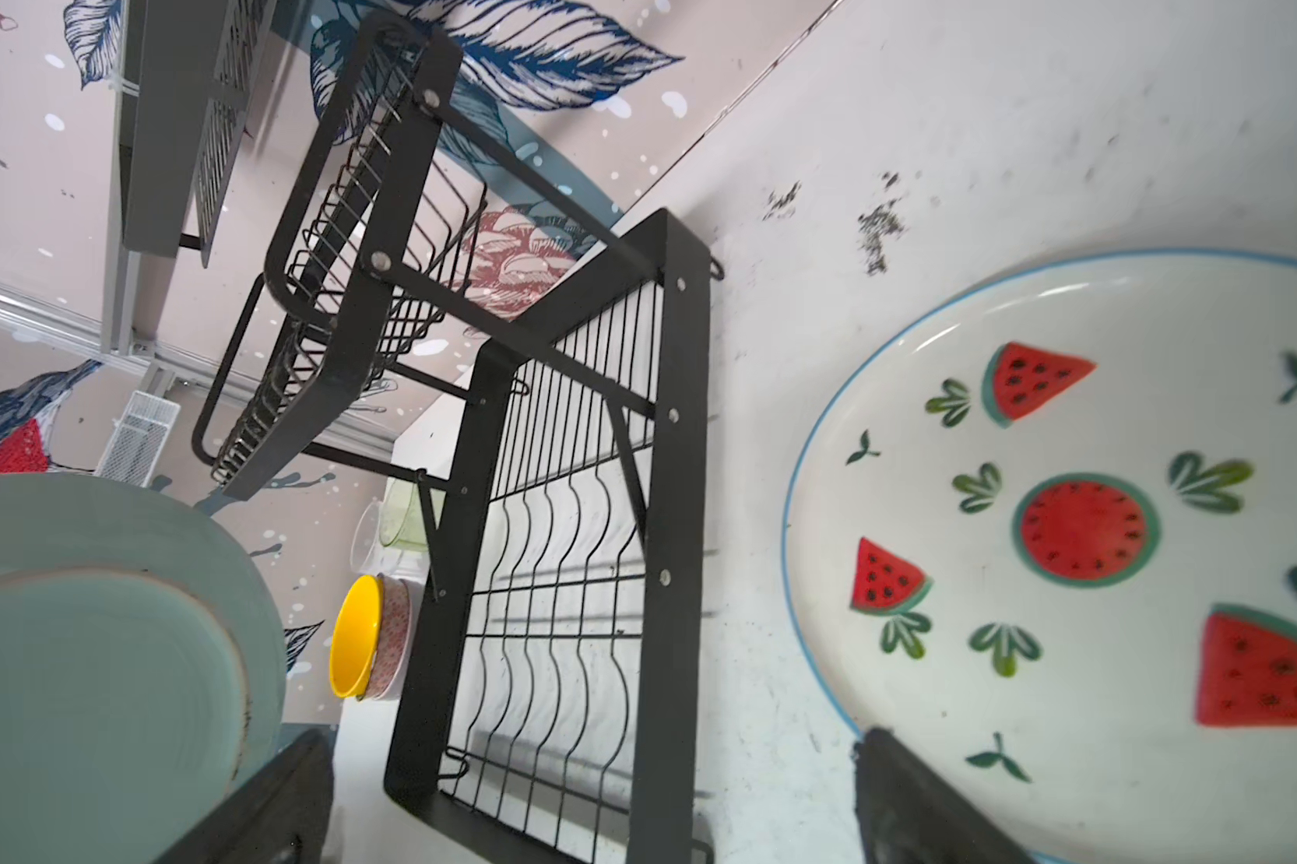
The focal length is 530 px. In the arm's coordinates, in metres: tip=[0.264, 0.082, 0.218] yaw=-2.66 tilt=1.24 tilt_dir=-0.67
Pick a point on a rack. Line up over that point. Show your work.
Rack: at (542, 753)
Going straight down, the gripper lands at: (981, 786)
Offset right in the image ≈ -0.285 m
Offset up in the image ≈ 0.031 m
Image right, in the arm's axes = (cos(yaw), sin(yaw)) = (cos(-2.66), sin(-2.66)) = (-0.886, -0.463)
Image up, in the arm's axes = (-sin(yaw), cos(yaw)) = (0.463, -0.886)
Move = offset right × image right + offset up × image up = -0.285 × (-0.886, -0.463) + 0.031 × (0.463, -0.886) = (0.267, 0.104) m
Target = tip + move = (0.264, 0.082) + (0.267, 0.104) = (0.531, 0.186) m
Length of the move = √(0.267² + 0.104²) = 0.287 m
Lined up before the move (within 0.02 m)? 0.287 ≥ 0.02, so no
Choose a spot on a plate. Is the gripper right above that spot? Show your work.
Plate: at (1066, 507)
Going straight down, the gripper lands at: (981, 786)
Offset right in the image ≈ 0.065 m
Offset up in the image ≈ 0.082 m
Image right, in the arm's axes = (cos(yaw), sin(yaw)) = (cos(-2.66), sin(-2.66)) = (-0.886, -0.463)
Image up, in the arm's axes = (-sin(yaw), cos(yaw)) = (0.463, -0.886)
Move = offset right × image right + offset up × image up = 0.065 × (-0.886, -0.463) + 0.082 × (0.463, -0.886) = (-0.020, -0.103) m
Target = tip + move = (0.264, 0.082) + (-0.020, -0.103) = (0.244, -0.021) m
Length of the move = √((-0.020)² + (-0.103)²) = 0.105 m
Lined up (within 0.02 m)? 0.105 ≥ 0.02, so no
